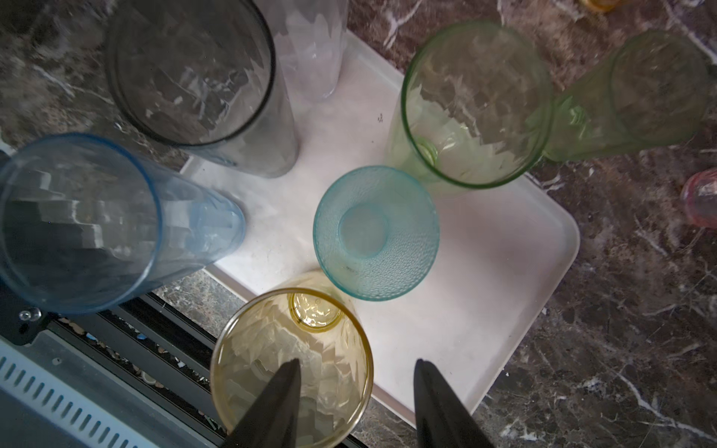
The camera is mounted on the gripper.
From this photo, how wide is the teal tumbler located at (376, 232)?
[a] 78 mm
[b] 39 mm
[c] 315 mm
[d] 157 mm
a
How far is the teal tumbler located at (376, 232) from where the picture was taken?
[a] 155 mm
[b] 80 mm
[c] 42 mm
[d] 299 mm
a
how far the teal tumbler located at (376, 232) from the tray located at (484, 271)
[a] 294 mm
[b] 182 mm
b
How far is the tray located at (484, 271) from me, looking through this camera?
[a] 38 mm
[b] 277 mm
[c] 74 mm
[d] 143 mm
b
